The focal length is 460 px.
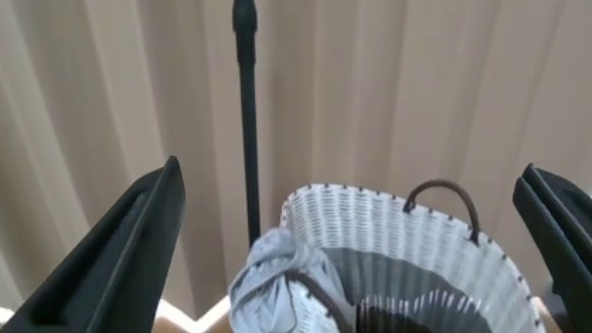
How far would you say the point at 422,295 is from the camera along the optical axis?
3.057ft

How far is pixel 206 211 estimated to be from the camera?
1.03 m

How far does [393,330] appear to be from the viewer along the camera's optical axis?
1.00 meters

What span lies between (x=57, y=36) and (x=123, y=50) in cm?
11.2

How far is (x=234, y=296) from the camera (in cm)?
70.9

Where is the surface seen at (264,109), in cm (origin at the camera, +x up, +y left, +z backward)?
(10.9, 5.8, -90.3)

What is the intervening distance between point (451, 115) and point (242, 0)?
513 millimetres

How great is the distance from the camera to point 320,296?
2.060 feet

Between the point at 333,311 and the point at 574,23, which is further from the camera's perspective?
the point at 574,23

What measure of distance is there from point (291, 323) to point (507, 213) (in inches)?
26.77

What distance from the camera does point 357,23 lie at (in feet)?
2.68

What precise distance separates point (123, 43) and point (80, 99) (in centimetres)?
15.6

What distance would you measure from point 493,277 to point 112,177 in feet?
2.53

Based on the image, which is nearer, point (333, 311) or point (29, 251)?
point (333, 311)

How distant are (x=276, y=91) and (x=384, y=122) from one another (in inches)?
8.80

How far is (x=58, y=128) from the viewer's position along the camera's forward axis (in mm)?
868

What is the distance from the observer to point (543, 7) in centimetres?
82.9

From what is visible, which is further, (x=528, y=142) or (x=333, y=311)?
(x=528, y=142)

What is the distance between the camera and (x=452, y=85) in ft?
2.92

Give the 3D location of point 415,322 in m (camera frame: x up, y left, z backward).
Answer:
(-0.339, -0.263, -0.961)

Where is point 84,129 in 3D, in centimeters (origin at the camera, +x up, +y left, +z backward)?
(6.9, 40.1, -89.9)
